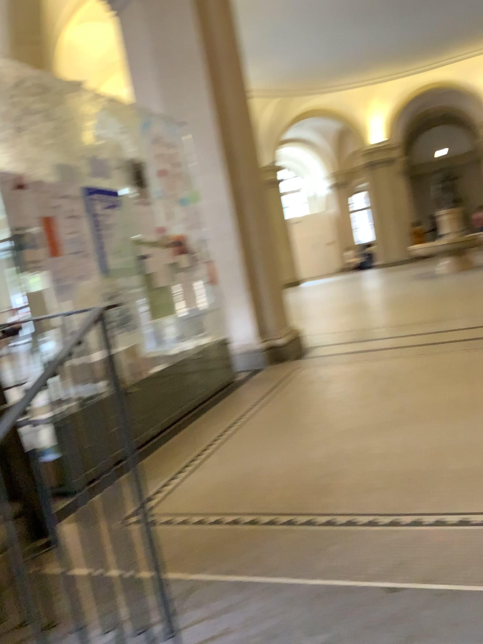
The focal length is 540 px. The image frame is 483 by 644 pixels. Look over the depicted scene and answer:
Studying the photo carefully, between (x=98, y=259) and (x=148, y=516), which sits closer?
(x=148, y=516)

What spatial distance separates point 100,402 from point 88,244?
99cm

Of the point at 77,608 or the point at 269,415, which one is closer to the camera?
the point at 77,608

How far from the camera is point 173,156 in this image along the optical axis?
468 centimetres

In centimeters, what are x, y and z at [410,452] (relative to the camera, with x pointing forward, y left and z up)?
(260, -81, -64)

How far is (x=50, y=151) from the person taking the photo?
124 inches

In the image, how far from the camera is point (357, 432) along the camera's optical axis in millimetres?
3027

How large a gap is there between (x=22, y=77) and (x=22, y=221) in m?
0.86

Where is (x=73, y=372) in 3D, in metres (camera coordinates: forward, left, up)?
(3.36, 1.06, -0.33)

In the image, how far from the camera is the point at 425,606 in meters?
1.52

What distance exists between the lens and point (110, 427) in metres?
3.27

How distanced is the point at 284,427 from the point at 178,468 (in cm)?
74

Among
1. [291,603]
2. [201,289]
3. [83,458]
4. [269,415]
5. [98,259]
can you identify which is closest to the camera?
[291,603]

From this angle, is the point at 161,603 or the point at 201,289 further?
the point at 201,289

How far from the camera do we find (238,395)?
4461 mm

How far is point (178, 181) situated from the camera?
15.5 feet

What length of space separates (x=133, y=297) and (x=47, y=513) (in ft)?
6.83

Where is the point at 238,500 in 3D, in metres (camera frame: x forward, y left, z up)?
(2.43, 0.02, -0.81)

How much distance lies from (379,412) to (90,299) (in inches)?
74.1

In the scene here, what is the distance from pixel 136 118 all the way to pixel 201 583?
11.3 feet

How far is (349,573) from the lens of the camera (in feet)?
5.68

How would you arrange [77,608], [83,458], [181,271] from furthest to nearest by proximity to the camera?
1. [181,271]
2. [83,458]
3. [77,608]

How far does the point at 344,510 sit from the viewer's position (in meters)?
2.15
